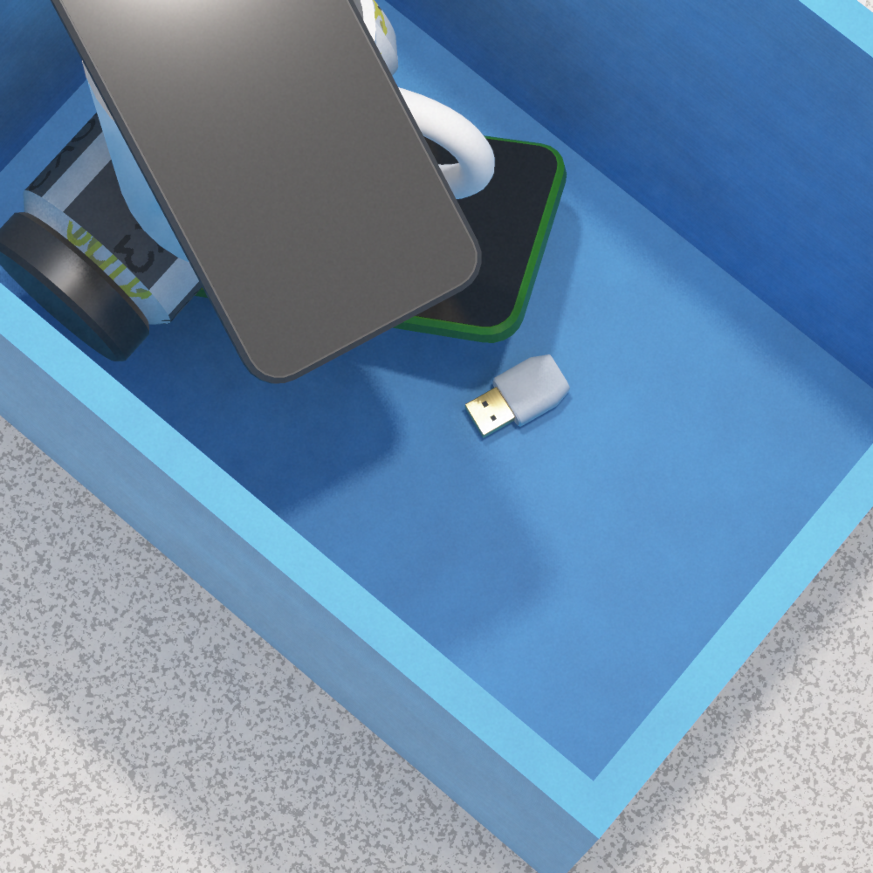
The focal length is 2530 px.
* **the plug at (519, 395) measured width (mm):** 18
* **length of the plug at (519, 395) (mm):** 32
